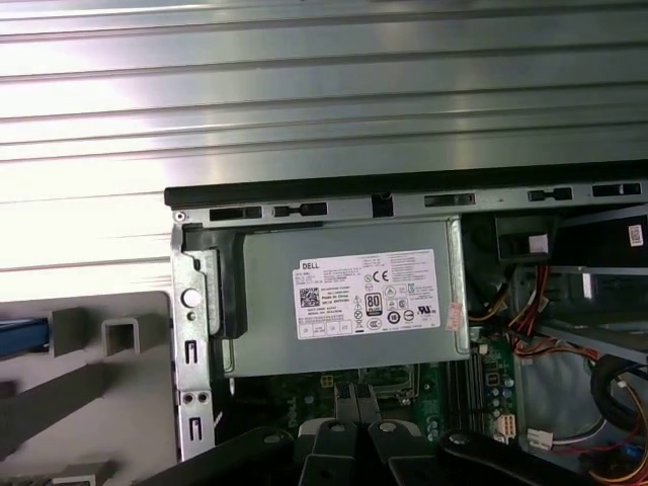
- Between the point at <317, 439> and the point at <579, 352>, how far is it, in cm? Round it.
- Around 33 cm.
- Camera-to-point at <168, 389> range, in cm? Round it.
- Around 36 cm.
- Which sits further from the lens, the point at <317, 439> or the point at <493, 103>?
- The point at <493, 103>.
- Need depth of the point at <345, 104> from the camera. Give it in cm. Round it.
- Around 38 cm.
- Tell me the distance between the camera and the point at <579, 352>. Give it in cm. Round it.
- Around 34 cm.
